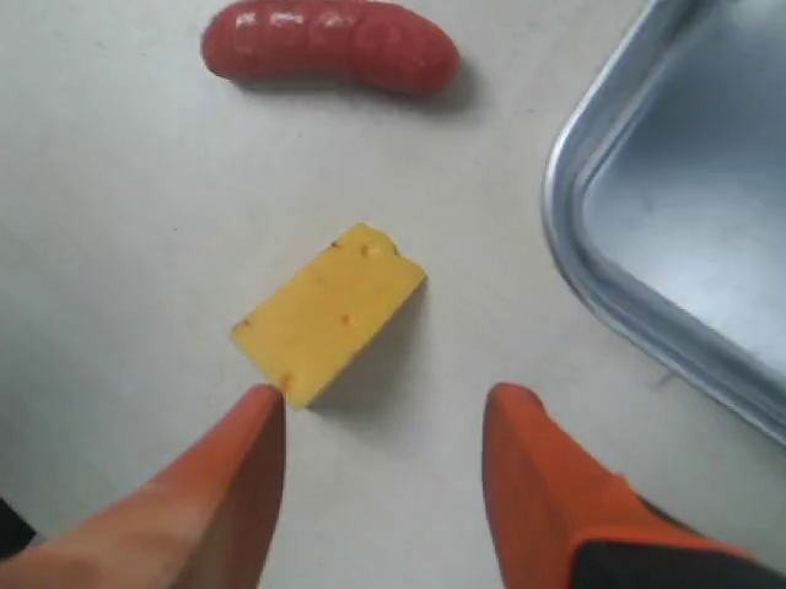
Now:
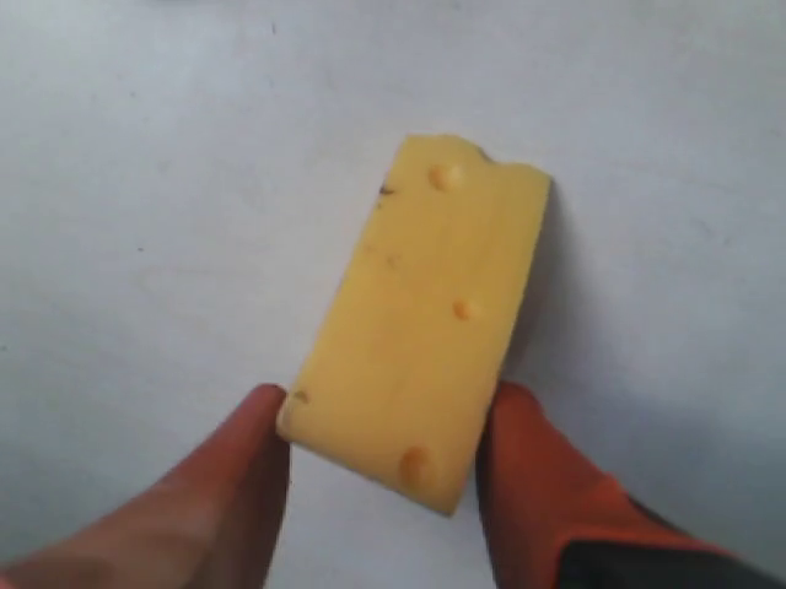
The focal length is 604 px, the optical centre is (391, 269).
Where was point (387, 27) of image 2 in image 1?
[368, 164]
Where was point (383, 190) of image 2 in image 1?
[333, 244]
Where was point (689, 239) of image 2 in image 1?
[485, 331]
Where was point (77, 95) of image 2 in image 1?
[186, 133]
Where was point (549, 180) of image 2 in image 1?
[424, 276]
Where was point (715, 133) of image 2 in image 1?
[512, 279]
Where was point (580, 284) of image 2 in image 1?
[423, 336]
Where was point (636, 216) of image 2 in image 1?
[463, 309]
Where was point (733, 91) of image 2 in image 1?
[526, 261]
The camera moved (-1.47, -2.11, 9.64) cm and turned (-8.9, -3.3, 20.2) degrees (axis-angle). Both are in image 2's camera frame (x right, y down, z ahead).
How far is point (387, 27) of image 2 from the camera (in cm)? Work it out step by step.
Same point in image 1: (368, 164)
Lens distortion: small
Corrected for the turn = (368, 164) rotated by (8.9, 3.3, -20.2) degrees = (349, 75)
Shift in y = 75 - 27 = 48 px
Pixels from centre = 75 - 269 = -194 px
Depth = (focal length * move down - pixels from centre * move ahead) / shift = (604 * (-2.11) - (-194) * 9.64) / 48 = (-1274.44 - (-1870.16)) / 48 = 595.72 / 48 = 12.4 cm
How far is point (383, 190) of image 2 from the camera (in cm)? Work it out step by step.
Same point in image 1: (333, 244)
Lens distortion: small
Corrected for the turn = (333, 244) rotated by (8.9, 3.3, -20.2) degrees = (345, 167)
Shift in x = 345 - 383 = -38 px
Pixels from centre = 345 - 391 = -46 px
Depth = (focal length * move right - pixels from centre * move ahead) / shift = (604 * (-1.47) - (-46) * 9.64) / (-38) = (-887.88 - (-443.44)) / (-38) = -444.44 / (-38) = 11.7 cm
